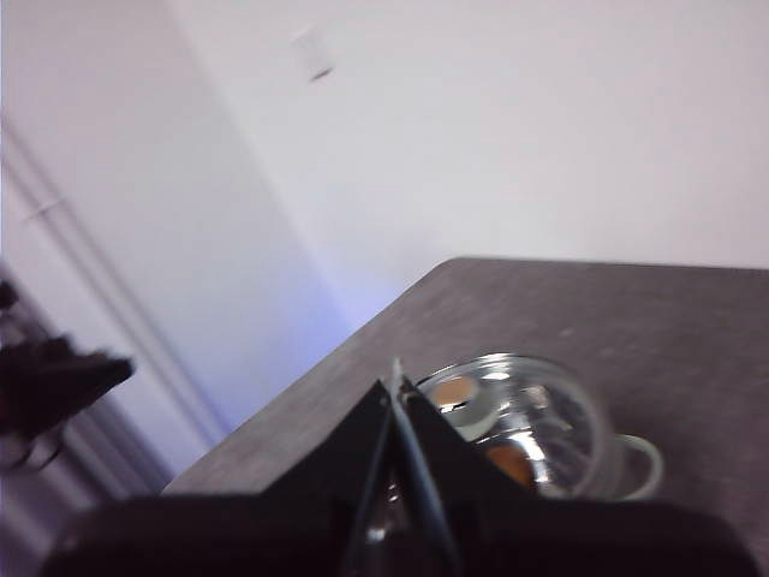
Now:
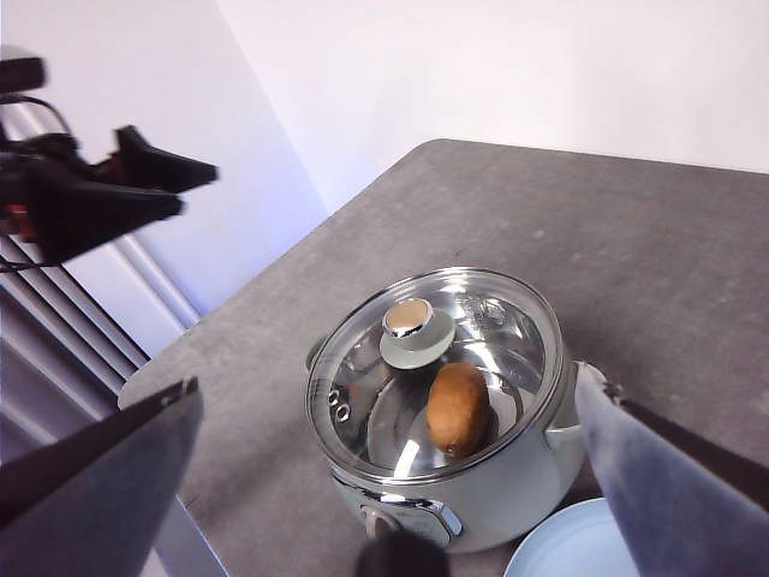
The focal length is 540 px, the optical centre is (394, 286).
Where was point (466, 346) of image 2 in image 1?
[511, 437]
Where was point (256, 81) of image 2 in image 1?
[288, 213]
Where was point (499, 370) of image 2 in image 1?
[545, 457]
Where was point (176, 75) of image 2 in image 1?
[217, 209]
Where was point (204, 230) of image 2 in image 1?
[233, 350]
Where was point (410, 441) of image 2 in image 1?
hidden
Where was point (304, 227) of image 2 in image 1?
[328, 347]
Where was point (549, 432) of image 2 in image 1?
hidden
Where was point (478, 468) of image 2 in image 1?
hidden
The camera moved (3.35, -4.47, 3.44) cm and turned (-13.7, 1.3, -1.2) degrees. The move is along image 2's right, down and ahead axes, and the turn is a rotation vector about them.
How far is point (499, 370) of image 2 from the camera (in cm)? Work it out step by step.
Match in image 1: (545, 457)
Lens distortion: small
Without the rotation = (545, 457) rotated by (13.7, -1.3, 1.2) degrees = (523, 325)
Parallax in y = 325 - 370 = -45 px
Pixels from centre = 325 - 286 = 39 px
Depth = (focal length * move down - pixels from centre * move ahead) / parallax = (540 * (-4.47) - 39 * 3.44) / (-45) = (-2413.8 - 134.16) / (-45) = -2547.96 / (-45) = 56.6 cm
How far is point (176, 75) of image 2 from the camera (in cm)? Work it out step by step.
Match in image 1: (217, 209)
Lens distortion: small
Without the rotation = (217, 209) rotated by (13.7, -1.3, 1.2) degrees = (194, 64)
Parallax in x = 194 - 176 = 18 px
Pixels from centre = 194 - 394 = -200 px
Depth = (focal length * move right - pixels from centre * move ahead) / parallax = (540 * 3.35 - (-200) * 3.44) / 18 = (1809 - (-688)) / 18 = 2497 / 18 = 138.7 cm
